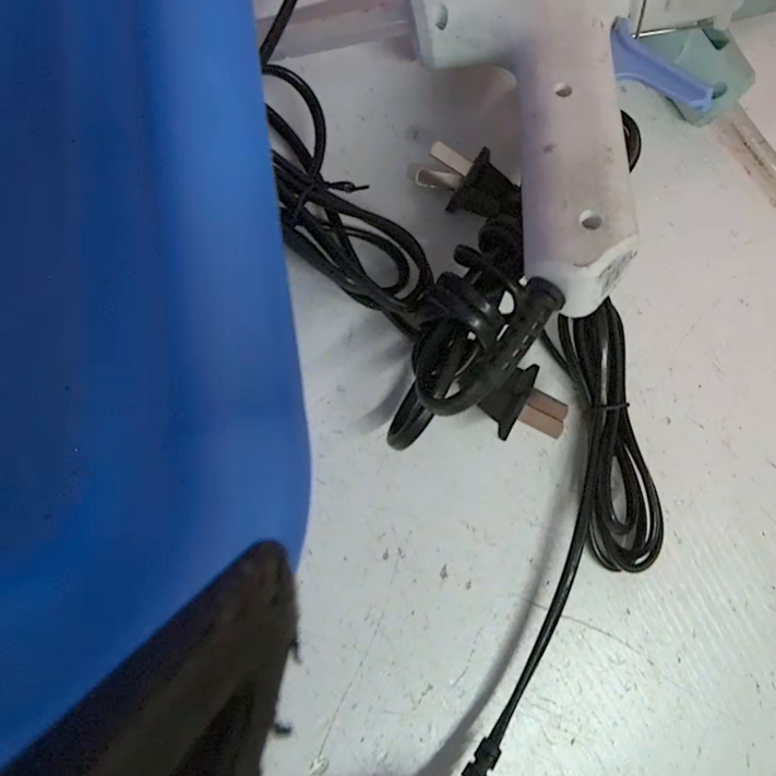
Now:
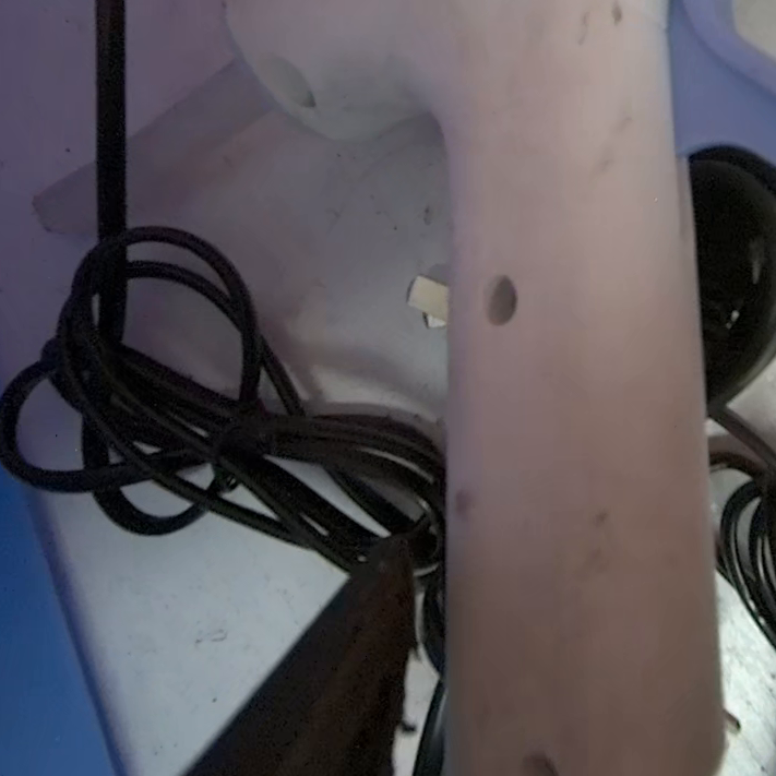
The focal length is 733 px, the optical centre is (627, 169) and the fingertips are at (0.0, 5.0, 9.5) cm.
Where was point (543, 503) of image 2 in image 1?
[587, 144]
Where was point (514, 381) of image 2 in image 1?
[570, 113]
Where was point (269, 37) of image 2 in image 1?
out of view
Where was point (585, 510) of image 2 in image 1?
[604, 146]
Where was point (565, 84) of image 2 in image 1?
[588, 36]
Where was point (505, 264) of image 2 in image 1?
[566, 81]
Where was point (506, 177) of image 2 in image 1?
[565, 56]
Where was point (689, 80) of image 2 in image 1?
[616, 56]
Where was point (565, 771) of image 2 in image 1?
[603, 219]
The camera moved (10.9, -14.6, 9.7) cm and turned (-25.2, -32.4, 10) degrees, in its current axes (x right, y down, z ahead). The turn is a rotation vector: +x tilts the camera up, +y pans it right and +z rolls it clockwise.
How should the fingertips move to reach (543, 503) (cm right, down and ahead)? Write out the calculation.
Same point in image 1: (587, 144)
Lens distortion: small
Without the rotation = (587, 144) rotated by (25.2, 32.4, -10) degrees = (1029, -283)
Parallax in y = -283 - 503 = -786 px
Pixels from centre = -283 - 169 = -452 px
Depth = (focal length · move down - pixels from centre · move ahead) / parallax = (733 · (-14.6) - (-452) · 9.7) / (-786) = (-10701.8 - (-4384.4)) / (-786) = -6317.4 / (-786) = 8.0 cm
Right of the camera ≈ -0.9 cm
Down from the camera ≈ 3.4 cm
From the fingertips = (right, down, depth) - fingertips = (-0.9, 3.4, 8.0) - (0.0, 5.0, 9.5) = (-0.9, -1.6, -1.5) cm
If I closed now, would that point be between the fingertips? no
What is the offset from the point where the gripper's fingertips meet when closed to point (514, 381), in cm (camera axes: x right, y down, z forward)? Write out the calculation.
Same point in image 1: (570, 113)
Lens distortion: small
Without the rotation = (570, 113) rotated by (25.2, 32.4, -10) degrees = (1001, -319)
Parallax in y = -319 - 381 = -700 px
Pixels from centre = -319 - 169 = -488 px
Depth = (focal length · move down - pixels from centre · move ahead) / parallax = (733 · (-14.6) - (-488) · 9.7) / (-700) = (-10701.8 - (-4733.6)) / (-700) = -5968.2 / (-700) = 8.5 cm
Right of the camera ≈ -1.3 cm
Down from the camera ≈ 2.3 cm
From the fingertips = (right, down, depth) - fingertips = (-1.3, 2.3, 8.5) - (0.0, 5.0, 9.5) = (-1.3, -2.7, -1.0) cm
If I closed now, would that point be between the fingertips? no
